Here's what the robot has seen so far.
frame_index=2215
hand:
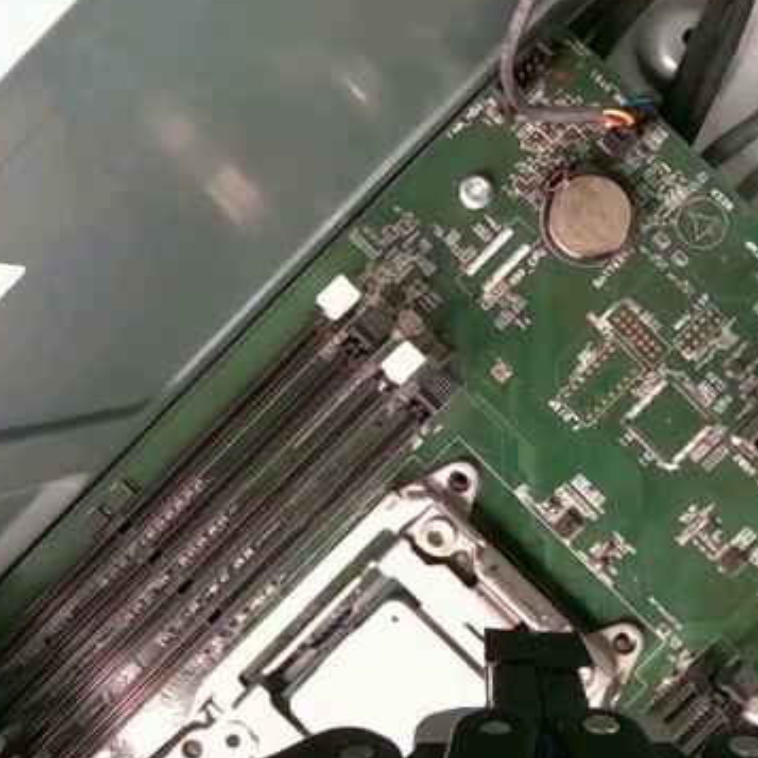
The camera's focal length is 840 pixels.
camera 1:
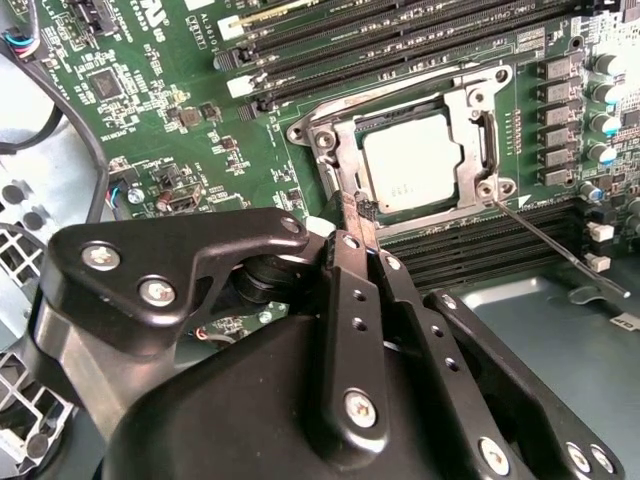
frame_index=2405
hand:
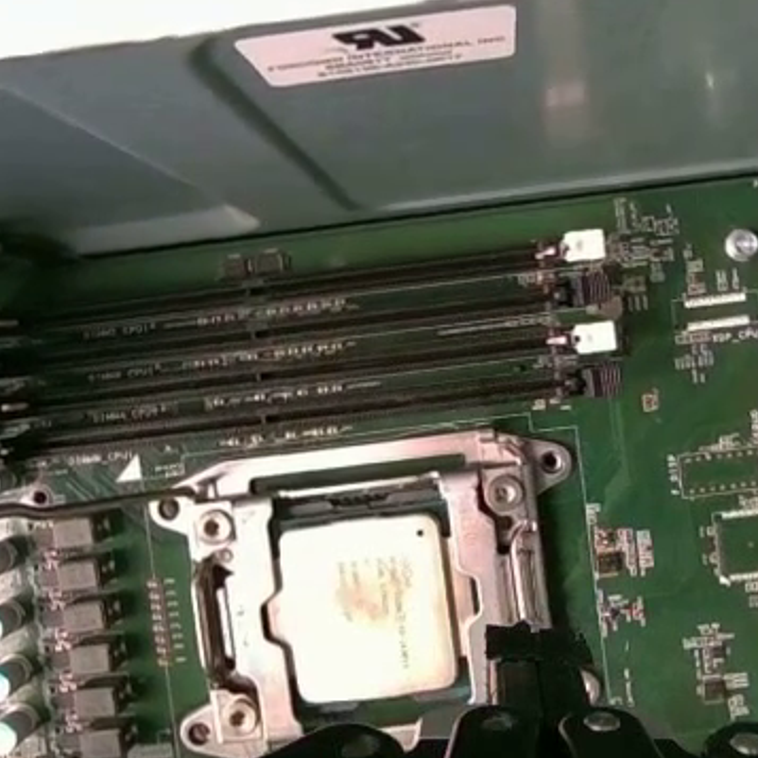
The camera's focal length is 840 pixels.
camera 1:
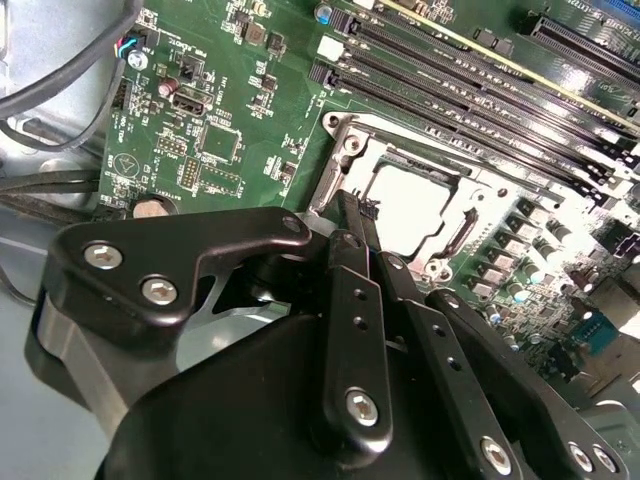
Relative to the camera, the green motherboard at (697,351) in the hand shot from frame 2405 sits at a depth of 20.4 cm.
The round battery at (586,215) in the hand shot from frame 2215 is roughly 2.1 cm across.
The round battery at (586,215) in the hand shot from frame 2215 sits 19.7 cm from the camera.
